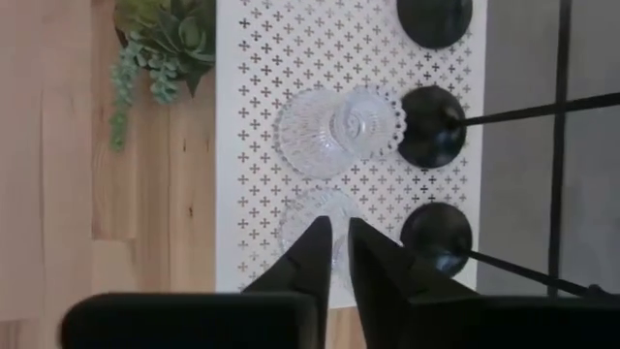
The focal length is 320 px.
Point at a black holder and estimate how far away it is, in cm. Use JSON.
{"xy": [436, 19], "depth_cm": 24.9}
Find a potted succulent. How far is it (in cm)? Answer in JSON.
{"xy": [165, 27], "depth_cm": 26.6}
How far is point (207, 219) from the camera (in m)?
0.372
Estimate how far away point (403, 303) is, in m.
0.059
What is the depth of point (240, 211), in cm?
23.0
